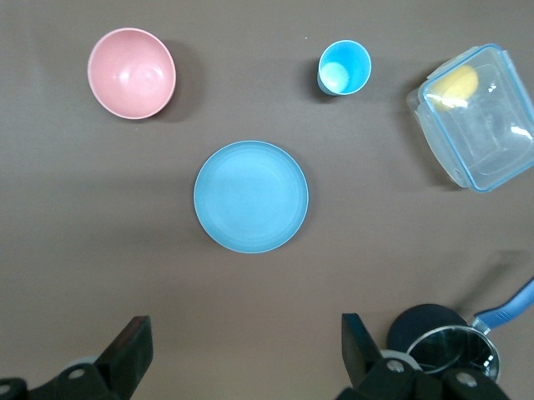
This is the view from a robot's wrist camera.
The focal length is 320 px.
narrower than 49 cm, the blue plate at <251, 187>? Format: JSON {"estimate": true}
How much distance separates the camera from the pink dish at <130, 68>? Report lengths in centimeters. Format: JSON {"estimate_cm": 53.0}
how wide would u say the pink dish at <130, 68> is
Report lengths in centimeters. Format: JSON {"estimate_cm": 13.1}
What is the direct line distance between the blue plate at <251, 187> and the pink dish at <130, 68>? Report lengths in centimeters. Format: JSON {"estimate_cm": 28.2}
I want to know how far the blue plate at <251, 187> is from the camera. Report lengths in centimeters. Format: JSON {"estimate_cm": 57.8}
